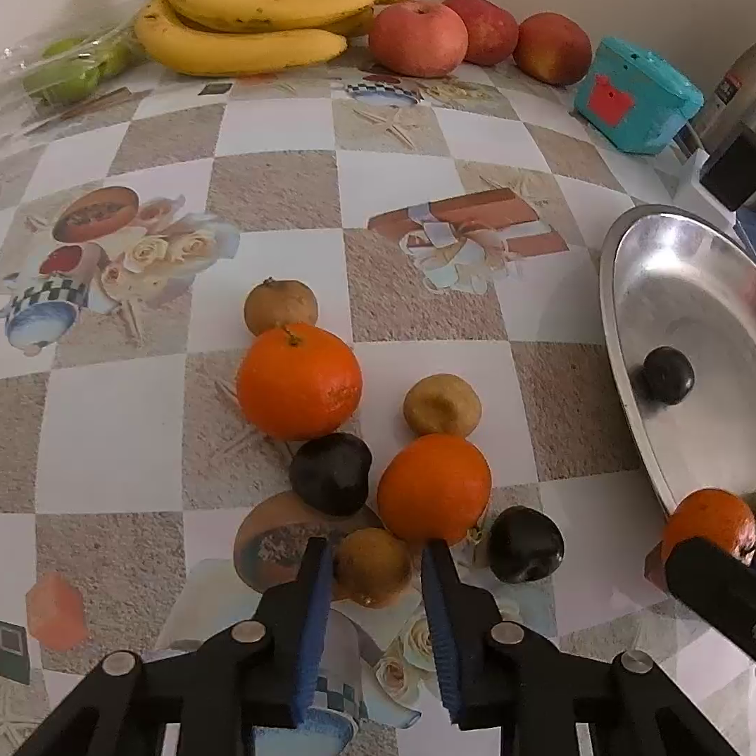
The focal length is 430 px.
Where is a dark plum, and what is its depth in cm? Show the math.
Location: (330, 471)
Opposite edges: (326, 517), (333, 433)
Size in the image = sqrt((333 - 326)^2 + (517 - 433)^2) = 84 px
Physical size: about 2.7 cm
Distance = focal length * physical size / size in the image = 430 * 2.7 / 84 = 13.8 cm
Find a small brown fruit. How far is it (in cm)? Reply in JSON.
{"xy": [370, 567], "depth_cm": 12.5}
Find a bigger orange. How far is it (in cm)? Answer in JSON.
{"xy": [298, 380], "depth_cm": 12.5}
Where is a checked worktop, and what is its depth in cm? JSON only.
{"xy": [110, 426], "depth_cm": 14.5}
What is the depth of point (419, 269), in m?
0.181
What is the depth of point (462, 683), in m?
0.068
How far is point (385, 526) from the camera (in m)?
0.134
